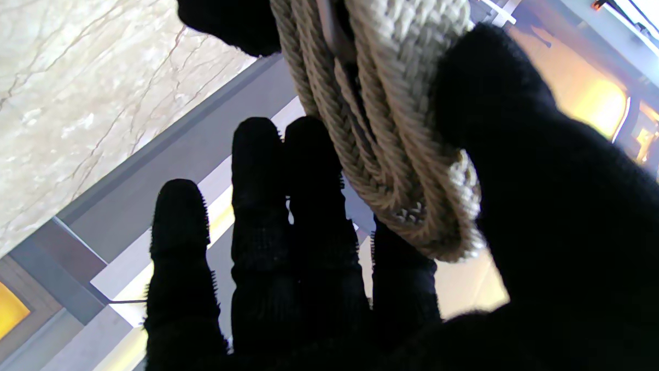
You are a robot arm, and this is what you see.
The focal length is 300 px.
> In this picture, how far from the camera is point [71, 326]?
Approximately 29.9 cm.
> Depth check: is point [67, 92] in front of point [52, 200] from the camera's point of view? Write 1 for yes and 0 for no.
1
> If you measured straight from point [270, 72] to point [67, 92] with a ruler, what would you get?
approx 29.1 cm
> Which lies at the greater depth: point [270, 72] or point [19, 259]?
Point [270, 72] is further away.
